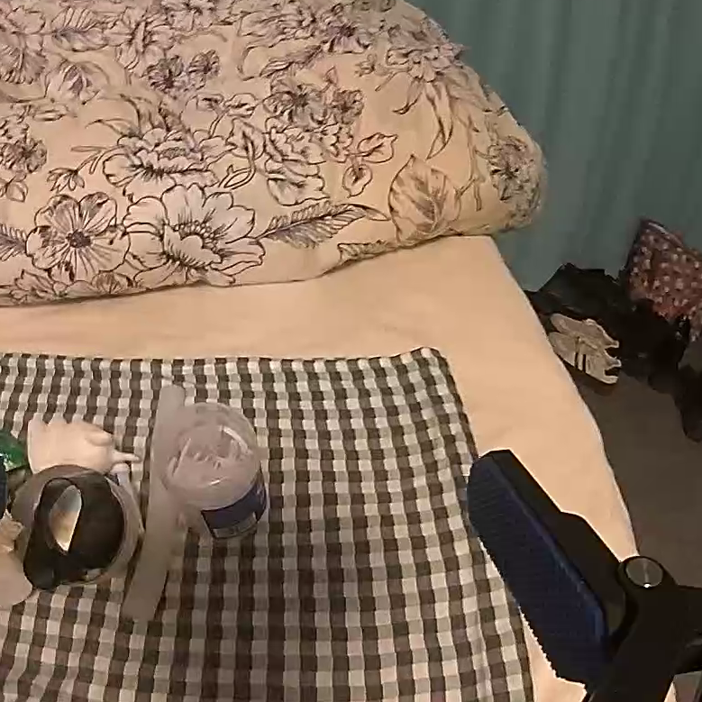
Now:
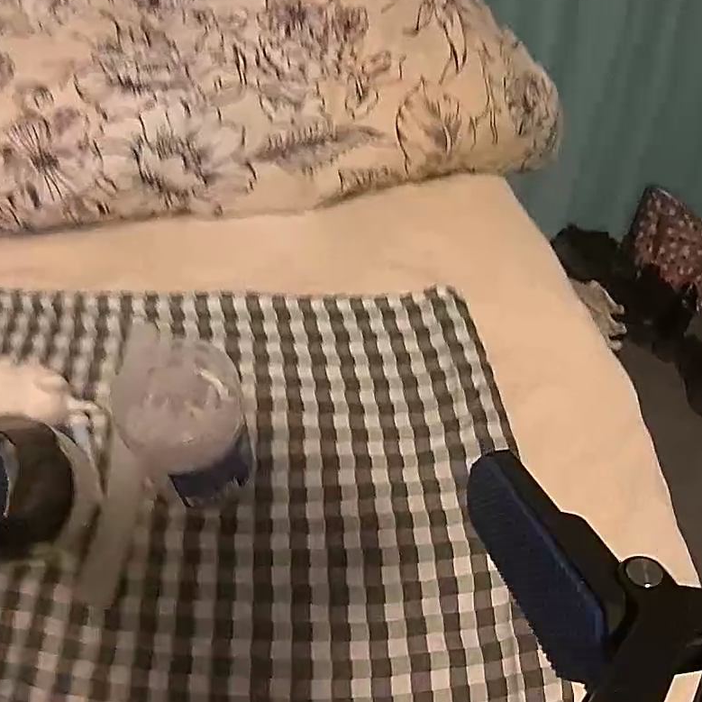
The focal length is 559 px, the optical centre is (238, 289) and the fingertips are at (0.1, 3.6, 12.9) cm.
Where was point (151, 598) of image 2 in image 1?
[186, 611]
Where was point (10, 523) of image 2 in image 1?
[69, 552]
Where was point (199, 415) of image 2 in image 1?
[224, 464]
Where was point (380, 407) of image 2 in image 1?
[372, 453]
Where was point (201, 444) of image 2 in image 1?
[225, 487]
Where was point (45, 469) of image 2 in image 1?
[99, 510]
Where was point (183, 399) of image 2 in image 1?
[210, 451]
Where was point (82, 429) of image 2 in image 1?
[124, 475]
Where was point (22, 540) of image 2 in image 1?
[77, 567]
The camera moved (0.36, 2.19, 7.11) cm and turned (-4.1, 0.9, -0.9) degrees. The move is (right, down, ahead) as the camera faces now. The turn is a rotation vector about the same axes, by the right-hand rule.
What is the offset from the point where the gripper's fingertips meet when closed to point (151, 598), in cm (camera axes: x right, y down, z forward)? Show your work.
Match in image 1: (186, 611)
Lens distortion: too large to triangulate
Depth by eye ≈ 25.2 cm
Right of the camera ≈ -4.4 cm
Down from the camera ≈ 15.8 cm
From the fingertips = (right, down, depth) - fingertips = (-4.4, 15.8, 25.2) - (0.1, 3.6, 12.9) = (-4.5, 12.2, 12.3) cm
Would closing now pinch that exact spot? no
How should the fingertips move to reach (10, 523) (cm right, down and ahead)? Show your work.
Match in image 1: (69, 552)
Lens distortion: too large to triangulate
Depth by eye ≈ 23.7 cm
Right of the camera ≈ -11.0 cm
Down from the camera ≈ 11.3 cm
From the fingertips = (right, down, depth) - fingertips = (-11.0, 11.3, 23.7) - (0.1, 3.6, 12.9) = (-11.1, 7.7, 10.8) cm
Would closing now pinch that exact spot? no
